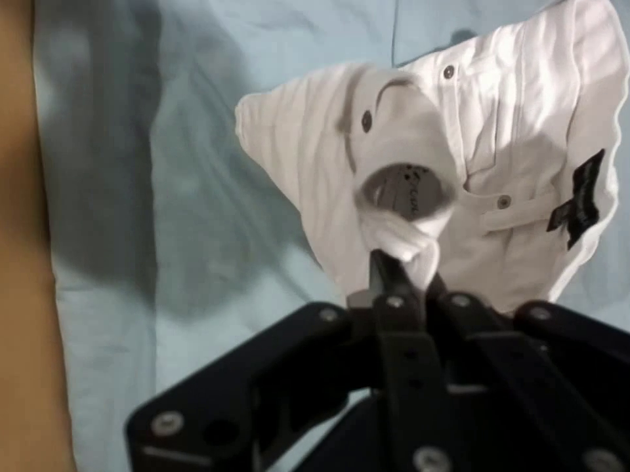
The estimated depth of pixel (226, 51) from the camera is seventeen inches.
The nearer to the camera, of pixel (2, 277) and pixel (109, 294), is pixel (2, 277).
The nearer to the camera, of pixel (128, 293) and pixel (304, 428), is pixel (304, 428).
